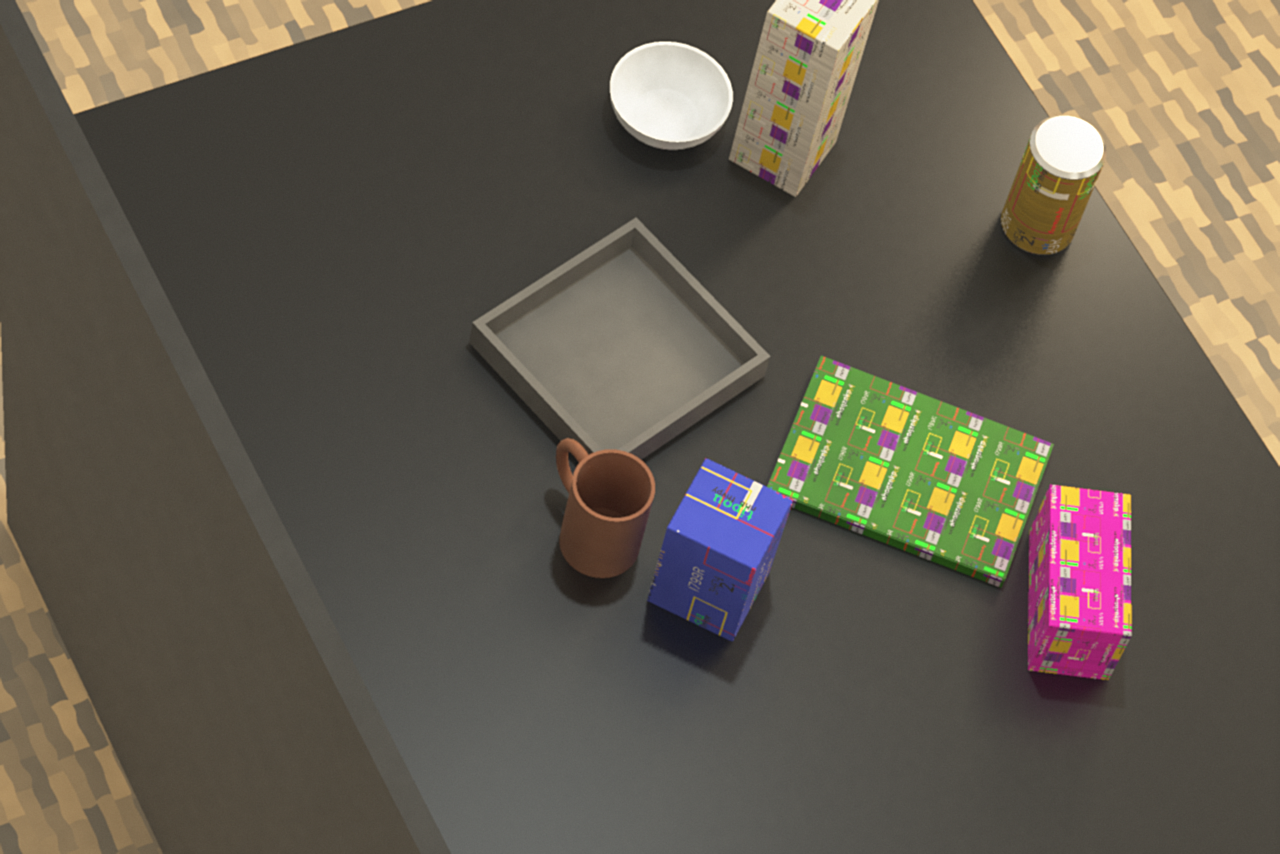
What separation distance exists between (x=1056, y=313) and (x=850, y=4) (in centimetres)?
33.5

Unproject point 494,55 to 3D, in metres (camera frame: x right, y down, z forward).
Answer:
(-0.128, -0.326, 3.182)

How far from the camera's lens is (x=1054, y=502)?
2.924m

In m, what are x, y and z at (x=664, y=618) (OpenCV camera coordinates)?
(0.020, 0.154, 2.910)

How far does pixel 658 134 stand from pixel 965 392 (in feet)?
1.167

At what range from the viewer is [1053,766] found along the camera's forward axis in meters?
2.887

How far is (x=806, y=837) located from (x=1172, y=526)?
438mm

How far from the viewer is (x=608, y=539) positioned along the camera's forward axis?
2869 millimetres

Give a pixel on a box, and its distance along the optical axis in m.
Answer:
(1079,582), 2.888 m

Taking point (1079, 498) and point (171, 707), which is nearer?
point (1079, 498)

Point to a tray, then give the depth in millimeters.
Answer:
(619, 346), 3037 millimeters

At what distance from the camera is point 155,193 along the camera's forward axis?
10.036ft

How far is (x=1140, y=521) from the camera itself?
301.8cm

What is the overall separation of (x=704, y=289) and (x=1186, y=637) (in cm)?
49.3

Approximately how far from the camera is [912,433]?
3019mm

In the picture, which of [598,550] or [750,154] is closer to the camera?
[598,550]

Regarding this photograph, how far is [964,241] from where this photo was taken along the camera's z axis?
10.314ft

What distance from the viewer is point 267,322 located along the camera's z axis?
3007 mm
